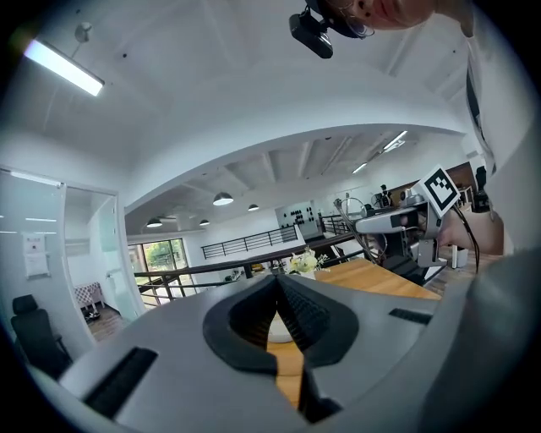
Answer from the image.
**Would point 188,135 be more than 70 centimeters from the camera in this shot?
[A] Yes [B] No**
A

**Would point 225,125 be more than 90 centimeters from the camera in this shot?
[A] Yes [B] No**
A

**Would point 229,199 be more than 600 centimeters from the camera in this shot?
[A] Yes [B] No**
B

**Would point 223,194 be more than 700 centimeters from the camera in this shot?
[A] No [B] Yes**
A

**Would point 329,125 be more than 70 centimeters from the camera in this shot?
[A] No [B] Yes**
B

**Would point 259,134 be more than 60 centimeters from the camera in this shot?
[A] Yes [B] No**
A

